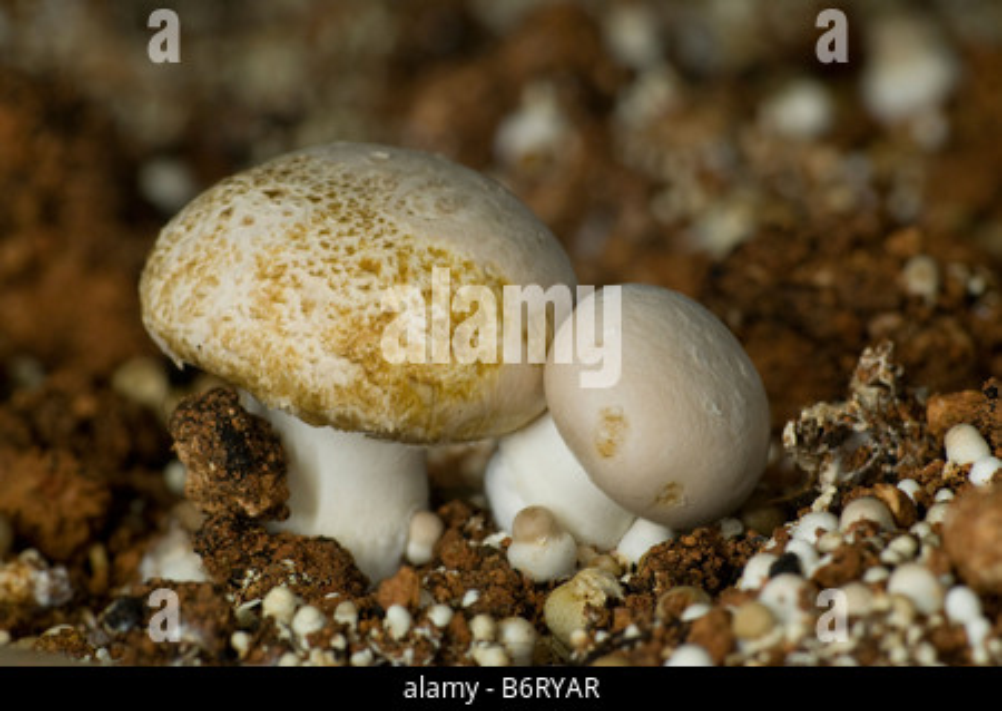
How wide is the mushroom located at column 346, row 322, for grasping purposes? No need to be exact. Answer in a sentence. It measures about 5 centimeters.
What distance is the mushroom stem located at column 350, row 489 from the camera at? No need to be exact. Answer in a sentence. The camera is 19 centimeters from the mushroom stem located at column 350, row 489.
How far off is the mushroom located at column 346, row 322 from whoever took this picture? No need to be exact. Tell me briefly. Depth: 17 centimeters.
